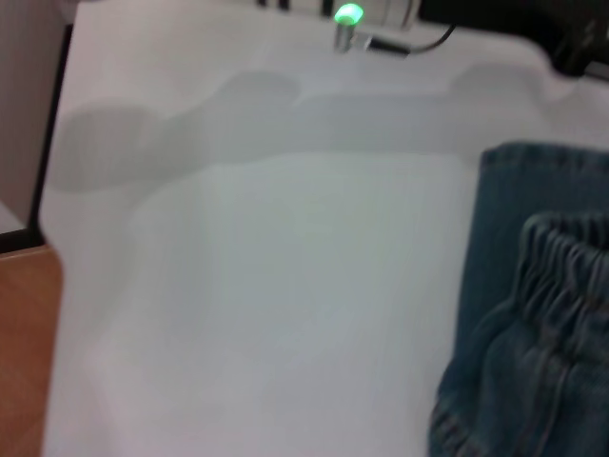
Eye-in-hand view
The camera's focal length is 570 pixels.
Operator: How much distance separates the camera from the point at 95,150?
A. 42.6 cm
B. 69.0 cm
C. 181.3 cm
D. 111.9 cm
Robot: A
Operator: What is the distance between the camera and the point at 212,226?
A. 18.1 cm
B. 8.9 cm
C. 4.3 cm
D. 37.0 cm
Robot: D
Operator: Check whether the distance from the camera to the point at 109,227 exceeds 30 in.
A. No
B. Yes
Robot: A
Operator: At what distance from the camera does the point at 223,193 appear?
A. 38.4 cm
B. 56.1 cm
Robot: A
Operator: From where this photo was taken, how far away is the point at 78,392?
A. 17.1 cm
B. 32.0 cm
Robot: B
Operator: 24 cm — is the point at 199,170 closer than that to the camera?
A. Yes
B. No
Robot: B
